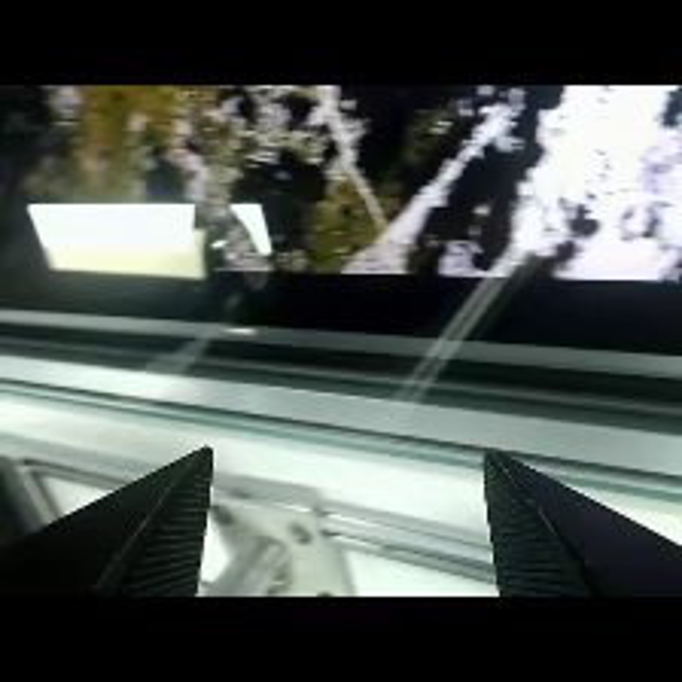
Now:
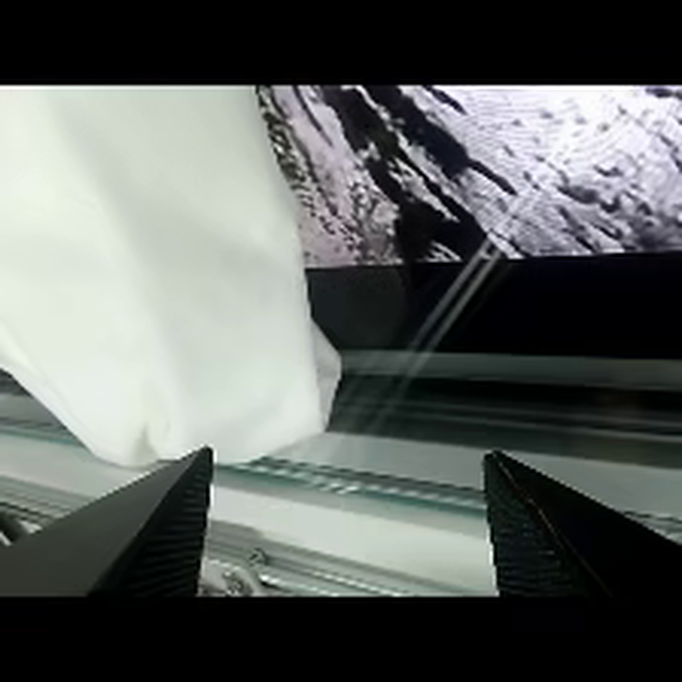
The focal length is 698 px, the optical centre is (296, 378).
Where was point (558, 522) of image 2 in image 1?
on the gripper
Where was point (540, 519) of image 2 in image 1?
on the gripper
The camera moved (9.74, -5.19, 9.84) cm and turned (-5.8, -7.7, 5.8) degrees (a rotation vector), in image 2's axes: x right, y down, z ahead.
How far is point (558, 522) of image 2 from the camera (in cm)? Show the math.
Same point in image 1: it moves with the camera, so can't triangulate
Depth by eye ≈ 13.6 cm
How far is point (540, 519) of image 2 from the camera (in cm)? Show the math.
Same point in image 1: it moves with the camera, so can't triangulate
Depth by eye ≈ 13.9 cm
